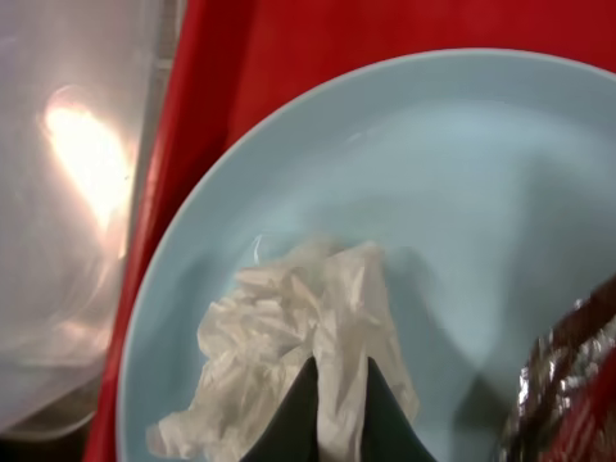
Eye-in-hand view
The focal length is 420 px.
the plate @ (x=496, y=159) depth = 5.1 inches
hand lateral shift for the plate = 1.9 inches to the right
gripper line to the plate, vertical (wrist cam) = 1.4 inches up
